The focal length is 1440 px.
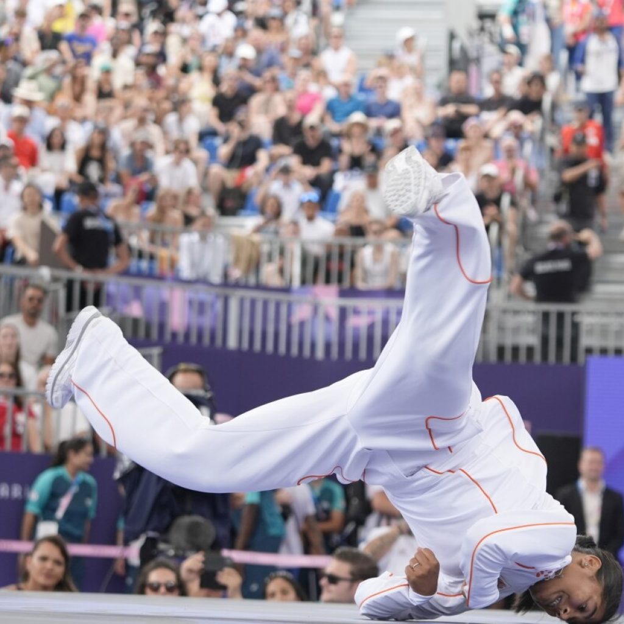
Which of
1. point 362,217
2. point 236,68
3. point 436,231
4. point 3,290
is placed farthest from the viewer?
point 236,68

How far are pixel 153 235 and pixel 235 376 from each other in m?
1.98

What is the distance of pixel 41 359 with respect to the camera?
10422mm

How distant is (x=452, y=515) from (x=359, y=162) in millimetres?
9665

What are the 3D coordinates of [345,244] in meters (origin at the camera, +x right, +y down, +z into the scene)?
(0.29, -0.60, 12.70)

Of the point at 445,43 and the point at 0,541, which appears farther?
the point at 445,43

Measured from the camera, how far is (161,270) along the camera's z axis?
12852 mm

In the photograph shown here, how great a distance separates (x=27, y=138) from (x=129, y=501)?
23.3 feet

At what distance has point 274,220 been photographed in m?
13.2

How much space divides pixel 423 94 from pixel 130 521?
9081mm

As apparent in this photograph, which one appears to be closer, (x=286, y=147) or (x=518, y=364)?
(x=518, y=364)

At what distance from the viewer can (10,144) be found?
1398cm

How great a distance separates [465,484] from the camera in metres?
5.10

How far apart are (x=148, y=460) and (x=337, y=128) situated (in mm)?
10821

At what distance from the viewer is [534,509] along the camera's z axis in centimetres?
498

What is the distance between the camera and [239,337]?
12.1m

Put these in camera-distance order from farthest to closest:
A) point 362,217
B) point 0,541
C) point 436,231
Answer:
point 362,217
point 0,541
point 436,231

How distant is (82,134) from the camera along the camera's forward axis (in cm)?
1476

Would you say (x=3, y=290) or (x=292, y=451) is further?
(x=3, y=290)

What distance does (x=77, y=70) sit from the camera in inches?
620

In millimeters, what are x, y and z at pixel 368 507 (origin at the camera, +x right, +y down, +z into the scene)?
(406, 1397, 10234)

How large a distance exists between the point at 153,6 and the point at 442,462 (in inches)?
577

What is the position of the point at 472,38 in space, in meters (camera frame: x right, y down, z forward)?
(2.18, -3.72, 19.48)
